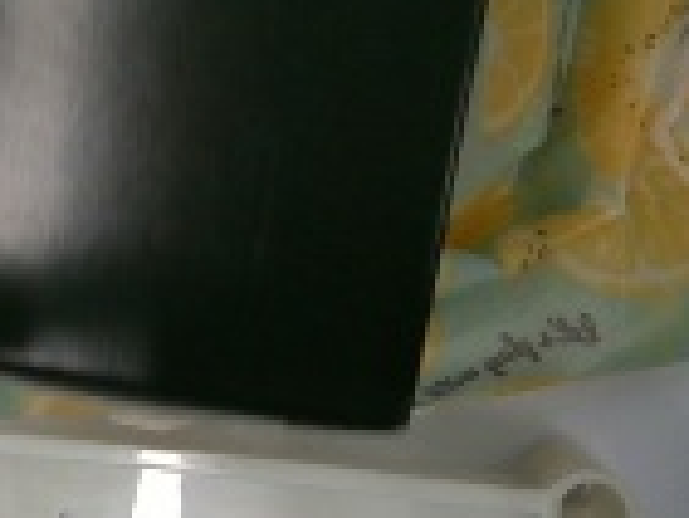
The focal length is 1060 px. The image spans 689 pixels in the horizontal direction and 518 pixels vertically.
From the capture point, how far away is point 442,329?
0.675 ft

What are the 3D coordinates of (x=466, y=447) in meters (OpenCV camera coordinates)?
(0.026, 0.042, 0.248)

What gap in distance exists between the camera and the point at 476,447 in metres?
0.248

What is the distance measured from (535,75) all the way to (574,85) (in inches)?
0.47

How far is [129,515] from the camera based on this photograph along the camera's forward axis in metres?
0.249

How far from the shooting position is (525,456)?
0.793ft

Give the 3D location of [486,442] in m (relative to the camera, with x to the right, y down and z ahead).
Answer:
(0.030, 0.041, 0.248)

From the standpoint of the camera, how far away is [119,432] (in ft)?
0.774

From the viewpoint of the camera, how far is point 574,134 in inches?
8.34

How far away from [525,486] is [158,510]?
0.286ft

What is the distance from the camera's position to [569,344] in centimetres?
21.0

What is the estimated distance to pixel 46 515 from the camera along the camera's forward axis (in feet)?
0.821

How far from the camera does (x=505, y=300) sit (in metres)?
0.206

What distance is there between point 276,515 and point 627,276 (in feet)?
0.313

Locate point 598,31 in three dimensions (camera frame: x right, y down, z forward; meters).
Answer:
(0.046, -0.042, 0.210)
